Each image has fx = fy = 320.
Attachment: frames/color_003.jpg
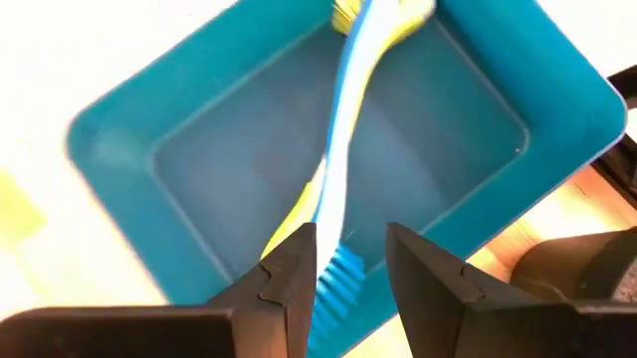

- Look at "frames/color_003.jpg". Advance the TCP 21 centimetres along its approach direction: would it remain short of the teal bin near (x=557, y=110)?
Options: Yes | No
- No
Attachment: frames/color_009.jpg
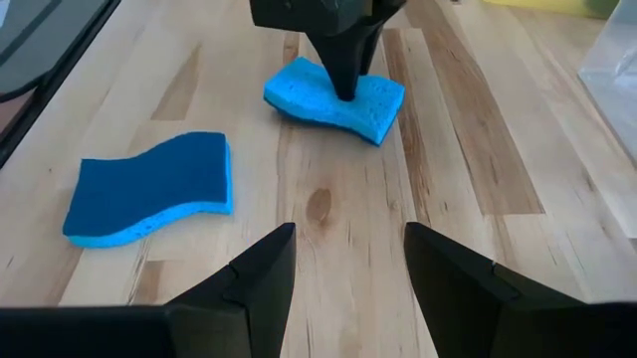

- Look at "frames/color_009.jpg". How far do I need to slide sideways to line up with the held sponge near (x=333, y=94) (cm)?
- Left: 0.4 centimetres
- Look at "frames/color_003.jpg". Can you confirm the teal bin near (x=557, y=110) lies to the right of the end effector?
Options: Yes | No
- Yes
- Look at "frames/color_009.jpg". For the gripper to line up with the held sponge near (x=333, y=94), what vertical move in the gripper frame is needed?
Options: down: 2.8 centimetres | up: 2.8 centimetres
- up: 2.8 centimetres
